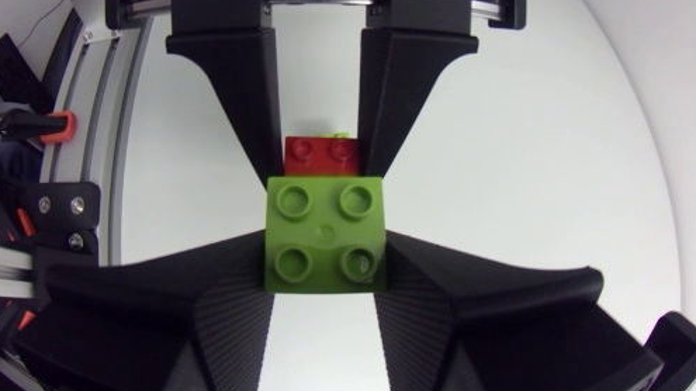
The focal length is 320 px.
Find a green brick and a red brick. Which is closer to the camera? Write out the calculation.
Green brick: pixel (324, 235), depth ≈ 8.2 cm
Red brick: pixel (321, 152), depth ≈ 13.3 cm
Comparison: 8.2 < 13.3
Closer: green brick
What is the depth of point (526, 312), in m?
0.037
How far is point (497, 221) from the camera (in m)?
0.285
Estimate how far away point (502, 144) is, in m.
0.322
